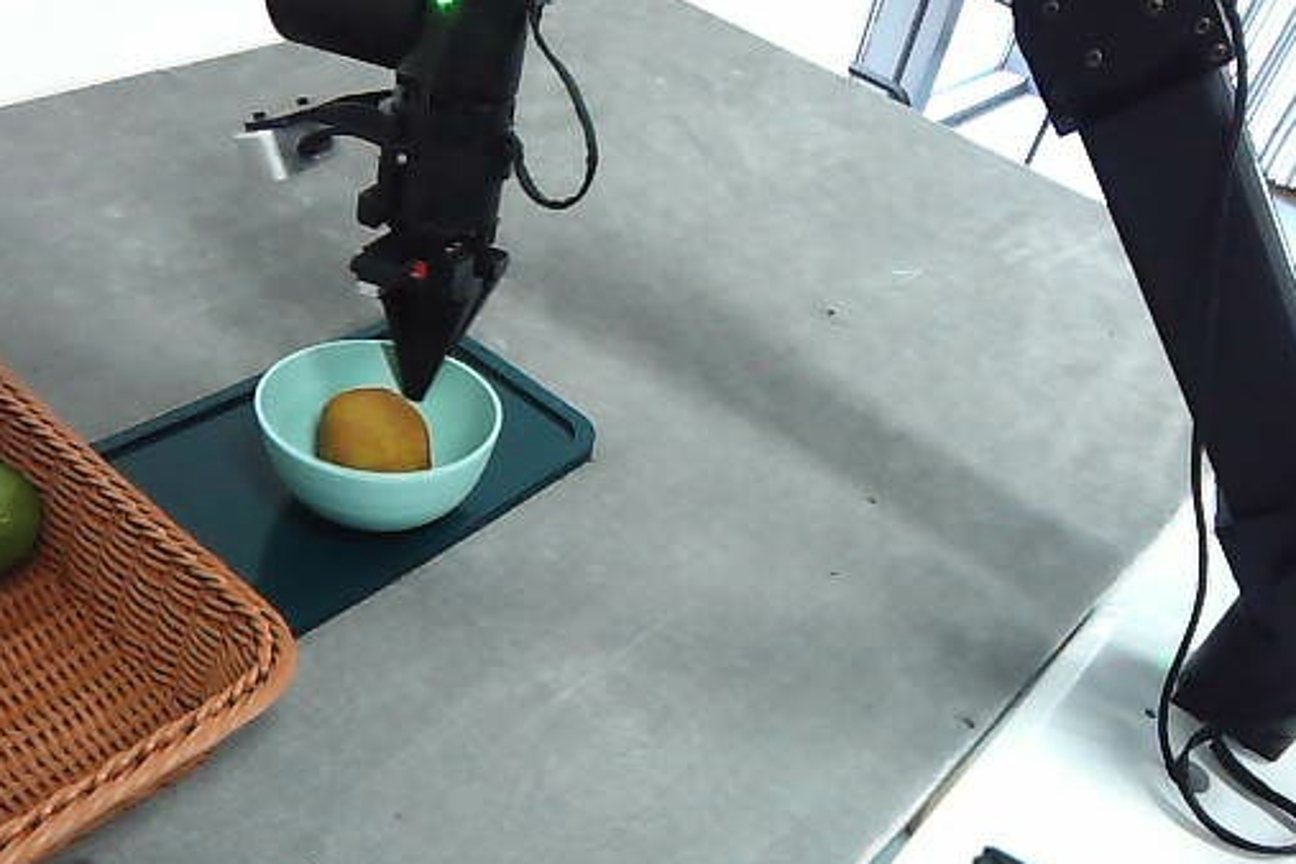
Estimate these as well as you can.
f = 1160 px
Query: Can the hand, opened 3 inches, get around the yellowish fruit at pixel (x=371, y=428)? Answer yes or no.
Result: yes
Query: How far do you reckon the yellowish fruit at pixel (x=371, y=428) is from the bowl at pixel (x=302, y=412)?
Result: 5.1 centimeters
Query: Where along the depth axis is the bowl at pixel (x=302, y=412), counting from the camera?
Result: 60.0 centimeters
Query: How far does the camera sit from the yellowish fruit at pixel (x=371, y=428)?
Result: 57.1 centimeters
